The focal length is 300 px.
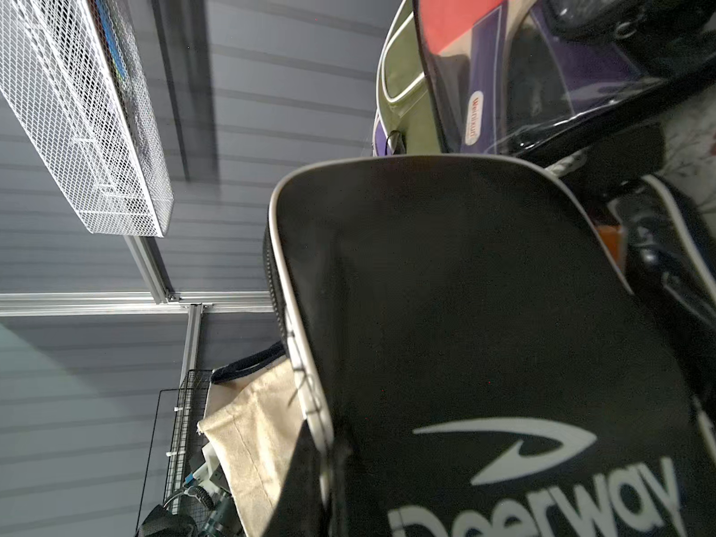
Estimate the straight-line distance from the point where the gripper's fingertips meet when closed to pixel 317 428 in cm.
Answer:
1.9

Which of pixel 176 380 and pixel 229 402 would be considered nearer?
pixel 229 402

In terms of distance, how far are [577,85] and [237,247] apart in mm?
690

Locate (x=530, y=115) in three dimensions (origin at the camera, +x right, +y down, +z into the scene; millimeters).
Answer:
(107, -90, 198)

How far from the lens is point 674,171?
16.8cm

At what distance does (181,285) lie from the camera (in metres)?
0.819

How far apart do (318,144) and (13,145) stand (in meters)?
0.500

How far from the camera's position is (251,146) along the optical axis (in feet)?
1.665

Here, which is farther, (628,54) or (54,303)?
(54,303)

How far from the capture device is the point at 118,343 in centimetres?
78.4

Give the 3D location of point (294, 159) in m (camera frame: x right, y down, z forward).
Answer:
(-0.121, -0.187, 0.546)

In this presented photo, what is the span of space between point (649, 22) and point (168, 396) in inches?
38.59

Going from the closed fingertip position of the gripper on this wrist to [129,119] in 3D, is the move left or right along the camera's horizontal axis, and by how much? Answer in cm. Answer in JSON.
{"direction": "left", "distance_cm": 26.9}

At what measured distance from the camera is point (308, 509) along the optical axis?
0.057m

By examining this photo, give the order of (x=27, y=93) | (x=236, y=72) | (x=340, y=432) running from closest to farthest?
(x=340, y=432), (x=27, y=93), (x=236, y=72)

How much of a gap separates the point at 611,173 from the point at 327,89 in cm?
39.5

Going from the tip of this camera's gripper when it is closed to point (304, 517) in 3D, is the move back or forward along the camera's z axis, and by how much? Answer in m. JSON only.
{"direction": "back", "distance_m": 0.041}

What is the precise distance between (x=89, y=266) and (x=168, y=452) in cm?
47.0

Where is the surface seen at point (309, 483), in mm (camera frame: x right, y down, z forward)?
(-10, 42, 63)

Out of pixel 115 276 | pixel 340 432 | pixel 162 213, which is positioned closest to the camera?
pixel 340 432

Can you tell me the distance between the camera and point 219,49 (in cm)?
38.9

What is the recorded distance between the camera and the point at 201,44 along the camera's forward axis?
38.1 cm

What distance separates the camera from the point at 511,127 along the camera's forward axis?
205 millimetres

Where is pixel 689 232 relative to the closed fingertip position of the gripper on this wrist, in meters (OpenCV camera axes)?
(0.159, -0.065, 0.057)

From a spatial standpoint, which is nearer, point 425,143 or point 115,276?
point 425,143

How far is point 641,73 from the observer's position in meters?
0.163

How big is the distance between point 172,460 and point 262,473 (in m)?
0.599
